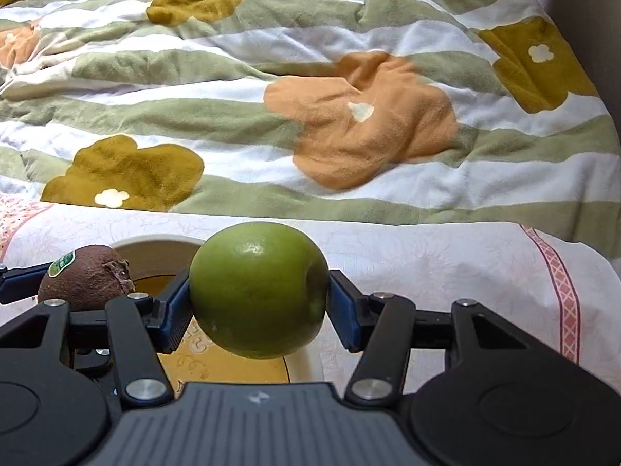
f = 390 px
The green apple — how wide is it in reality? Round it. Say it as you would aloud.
four centimetres

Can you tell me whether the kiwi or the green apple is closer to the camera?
the green apple

